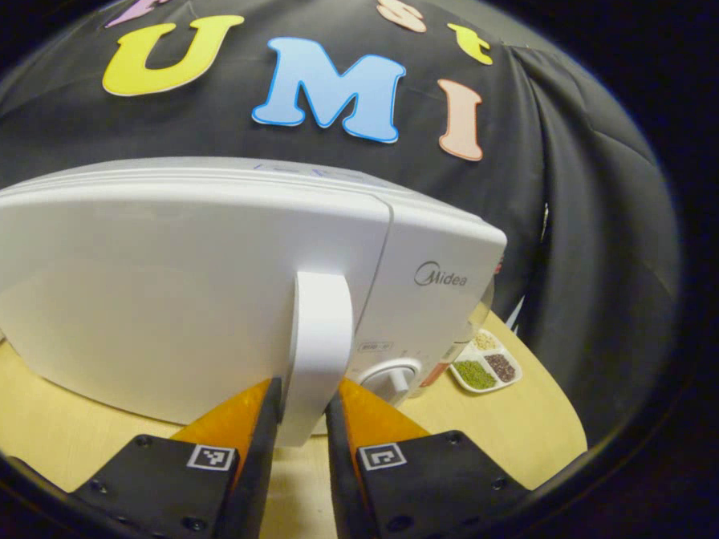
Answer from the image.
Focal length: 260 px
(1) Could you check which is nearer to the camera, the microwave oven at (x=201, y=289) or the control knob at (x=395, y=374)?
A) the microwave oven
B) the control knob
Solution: A
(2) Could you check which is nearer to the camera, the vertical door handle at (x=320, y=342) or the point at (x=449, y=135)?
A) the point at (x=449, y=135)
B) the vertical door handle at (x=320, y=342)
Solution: B
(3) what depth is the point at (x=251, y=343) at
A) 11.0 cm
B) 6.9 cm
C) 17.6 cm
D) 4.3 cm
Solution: A
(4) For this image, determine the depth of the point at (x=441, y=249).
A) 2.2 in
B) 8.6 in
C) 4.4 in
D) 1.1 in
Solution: C
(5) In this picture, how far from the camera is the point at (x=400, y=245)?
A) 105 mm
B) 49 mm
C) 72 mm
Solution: A
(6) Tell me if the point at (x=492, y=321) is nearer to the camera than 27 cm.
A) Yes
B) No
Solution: B
